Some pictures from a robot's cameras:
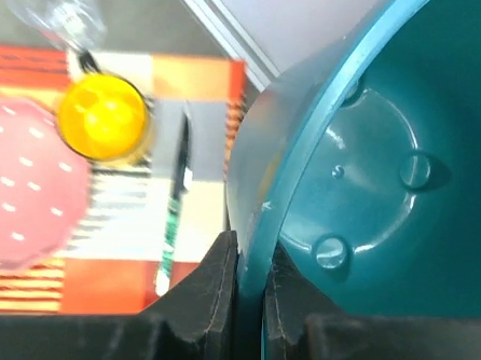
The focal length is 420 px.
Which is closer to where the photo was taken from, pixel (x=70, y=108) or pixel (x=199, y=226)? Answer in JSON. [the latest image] {"result": "pixel (x=70, y=108)"}
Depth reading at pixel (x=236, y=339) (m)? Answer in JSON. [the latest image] {"result_m": 0.095}
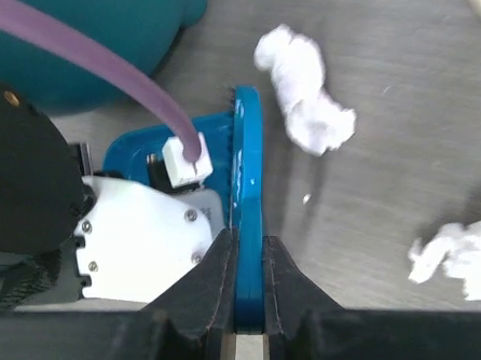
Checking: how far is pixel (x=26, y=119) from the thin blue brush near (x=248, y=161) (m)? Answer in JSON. {"result_m": 0.072}
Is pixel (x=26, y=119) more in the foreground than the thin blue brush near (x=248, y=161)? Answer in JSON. {"result": true}
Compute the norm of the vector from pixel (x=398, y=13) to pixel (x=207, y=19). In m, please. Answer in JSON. {"result_m": 0.125}
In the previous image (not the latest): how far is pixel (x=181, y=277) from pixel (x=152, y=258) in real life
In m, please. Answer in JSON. {"result_m": 0.041}
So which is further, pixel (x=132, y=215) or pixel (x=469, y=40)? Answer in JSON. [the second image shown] {"result": "pixel (x=469, y=40)"}
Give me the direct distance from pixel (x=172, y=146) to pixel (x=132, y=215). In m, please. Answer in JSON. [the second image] {"result_m": 0.035}
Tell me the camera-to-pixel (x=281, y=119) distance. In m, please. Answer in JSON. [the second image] {"result_m": 0.278}
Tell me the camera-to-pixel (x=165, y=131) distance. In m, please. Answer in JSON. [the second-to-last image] {"result_m": 0.515}
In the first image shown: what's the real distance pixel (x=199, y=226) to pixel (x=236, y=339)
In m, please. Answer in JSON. {"result_m": 0.415}
